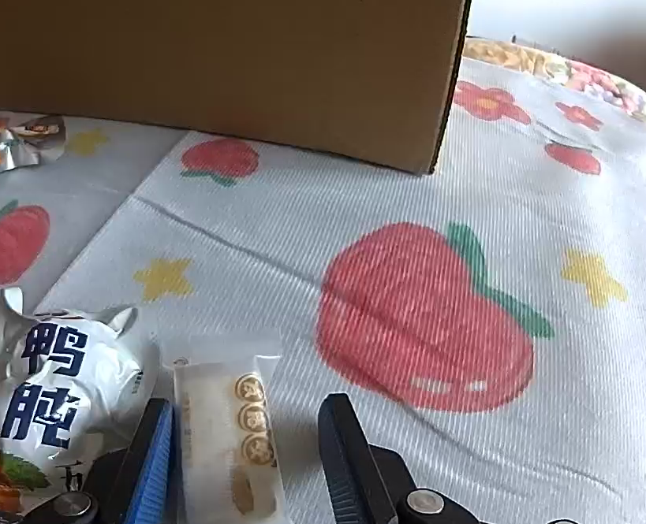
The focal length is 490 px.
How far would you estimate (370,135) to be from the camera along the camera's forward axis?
0.202 m

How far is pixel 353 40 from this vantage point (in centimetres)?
17.3

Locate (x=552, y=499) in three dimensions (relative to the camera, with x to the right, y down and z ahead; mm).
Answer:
(67, 64, 113)

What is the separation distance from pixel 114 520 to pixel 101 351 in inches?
2.44

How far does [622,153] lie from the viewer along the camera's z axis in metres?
0.258

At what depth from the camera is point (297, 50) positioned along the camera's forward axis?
181 mm

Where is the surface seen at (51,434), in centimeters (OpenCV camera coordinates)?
(-6.4, 4.1, 9.8)

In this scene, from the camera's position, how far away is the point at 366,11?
0.535 feet

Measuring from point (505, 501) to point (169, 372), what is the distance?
100mm

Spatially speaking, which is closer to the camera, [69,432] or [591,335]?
[69,432]

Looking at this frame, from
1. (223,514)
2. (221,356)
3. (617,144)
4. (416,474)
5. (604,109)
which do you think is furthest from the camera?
(604,109)

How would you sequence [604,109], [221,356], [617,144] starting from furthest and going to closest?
1. [604,109]
2. [617,144]
3. [221,356]

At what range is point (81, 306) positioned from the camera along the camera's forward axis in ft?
0.474

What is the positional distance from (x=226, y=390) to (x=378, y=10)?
140mm

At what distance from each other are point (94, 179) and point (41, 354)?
0.107 meters

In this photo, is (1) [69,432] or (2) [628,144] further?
(2) [628,144]

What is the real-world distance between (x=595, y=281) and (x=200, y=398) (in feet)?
0.517

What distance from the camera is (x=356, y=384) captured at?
13.5 cm

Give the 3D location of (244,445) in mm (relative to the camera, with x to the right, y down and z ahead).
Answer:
(-17, 40, 100)

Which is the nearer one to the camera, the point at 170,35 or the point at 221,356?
the point at 221,356

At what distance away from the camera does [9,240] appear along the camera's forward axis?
16.3 cm

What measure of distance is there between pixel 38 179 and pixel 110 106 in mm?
56

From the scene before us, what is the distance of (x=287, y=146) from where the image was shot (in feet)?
0.716
